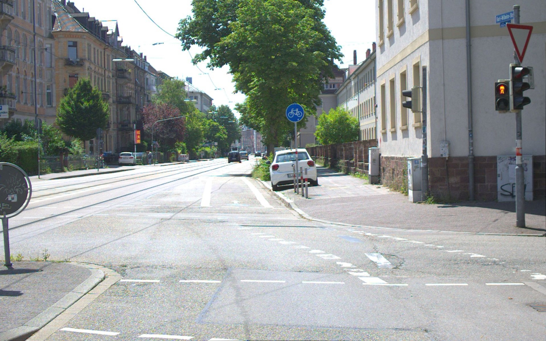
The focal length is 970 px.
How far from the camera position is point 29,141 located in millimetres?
66392

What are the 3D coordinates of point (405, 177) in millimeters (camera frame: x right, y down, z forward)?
(4057, 319, 29337)

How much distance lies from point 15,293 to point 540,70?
15551 millimetres

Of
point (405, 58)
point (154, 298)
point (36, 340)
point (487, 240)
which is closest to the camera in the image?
point (36, 340)

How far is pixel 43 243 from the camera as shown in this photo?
51.3ft

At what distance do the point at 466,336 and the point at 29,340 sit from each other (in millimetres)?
3584

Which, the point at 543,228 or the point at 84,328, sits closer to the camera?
the point at 84,328

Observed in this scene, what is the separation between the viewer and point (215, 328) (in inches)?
333

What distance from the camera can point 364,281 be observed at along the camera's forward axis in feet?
37.9

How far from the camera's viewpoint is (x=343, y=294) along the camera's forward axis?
1037cm

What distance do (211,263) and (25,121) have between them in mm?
60444

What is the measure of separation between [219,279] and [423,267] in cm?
289

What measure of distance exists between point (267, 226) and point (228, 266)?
23.6ft

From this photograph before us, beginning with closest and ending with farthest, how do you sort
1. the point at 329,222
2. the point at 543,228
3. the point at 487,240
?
1. the point at 487,240
2. the point at 543,228
3. the point at 329,222

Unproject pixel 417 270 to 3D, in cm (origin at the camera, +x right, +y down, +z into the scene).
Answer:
(187, 132, 1253)

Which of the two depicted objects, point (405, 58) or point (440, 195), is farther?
point (405, 58)

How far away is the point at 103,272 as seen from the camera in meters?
11.6

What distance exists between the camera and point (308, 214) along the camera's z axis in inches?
938

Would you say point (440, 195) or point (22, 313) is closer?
point (22, 313)

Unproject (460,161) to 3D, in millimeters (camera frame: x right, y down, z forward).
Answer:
(4486, -131, 23070)

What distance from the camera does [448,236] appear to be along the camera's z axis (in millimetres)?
17425

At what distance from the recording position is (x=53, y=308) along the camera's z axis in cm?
911

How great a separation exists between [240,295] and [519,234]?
8.87 metres
